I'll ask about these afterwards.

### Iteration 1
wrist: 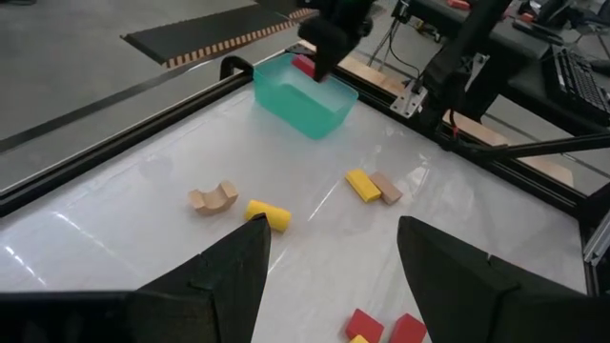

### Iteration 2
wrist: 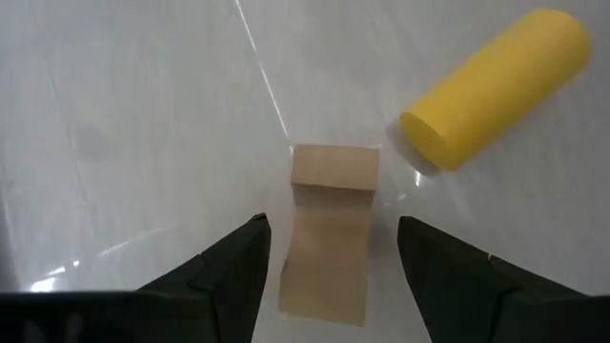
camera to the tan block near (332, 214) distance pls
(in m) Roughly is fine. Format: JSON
{"answer_m": 0.11}
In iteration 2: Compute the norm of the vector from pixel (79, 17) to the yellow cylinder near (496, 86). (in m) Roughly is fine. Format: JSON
{"answer_m": 0.19}
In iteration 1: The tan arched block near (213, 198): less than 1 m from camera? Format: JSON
{"answer": true}
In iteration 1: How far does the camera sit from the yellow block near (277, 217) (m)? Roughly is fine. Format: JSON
{"answer_m": 0.42}
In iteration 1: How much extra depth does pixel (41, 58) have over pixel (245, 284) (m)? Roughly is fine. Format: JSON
{"answer_m": 1.74}
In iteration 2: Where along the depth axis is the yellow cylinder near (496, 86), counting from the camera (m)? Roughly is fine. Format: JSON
{"answer_m": 0.10}
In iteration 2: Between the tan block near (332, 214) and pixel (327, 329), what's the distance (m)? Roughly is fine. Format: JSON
{"answer_m": 0.05}
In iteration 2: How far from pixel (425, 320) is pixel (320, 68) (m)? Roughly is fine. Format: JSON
{"answer_m": 0.11}
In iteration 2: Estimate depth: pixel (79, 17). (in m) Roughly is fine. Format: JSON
{"answer_m": 0.16}
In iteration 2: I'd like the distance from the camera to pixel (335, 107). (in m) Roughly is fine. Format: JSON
{"answer_m": 0.14}
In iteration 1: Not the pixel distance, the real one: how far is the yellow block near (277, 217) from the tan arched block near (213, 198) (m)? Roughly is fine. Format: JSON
{"answer_m": 0.09}
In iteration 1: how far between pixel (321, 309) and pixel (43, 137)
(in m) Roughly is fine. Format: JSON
{"answer_m": 1.71}
